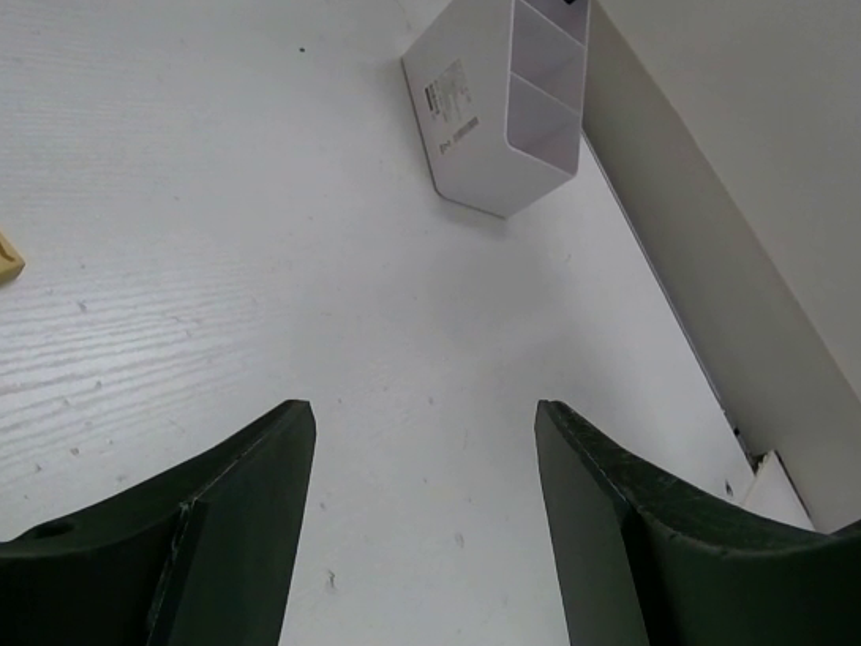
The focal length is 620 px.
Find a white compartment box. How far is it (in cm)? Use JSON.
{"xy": [498, 106], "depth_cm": 43.0}
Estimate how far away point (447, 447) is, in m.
0.376
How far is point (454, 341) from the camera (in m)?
0.418
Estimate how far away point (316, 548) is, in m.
0.290
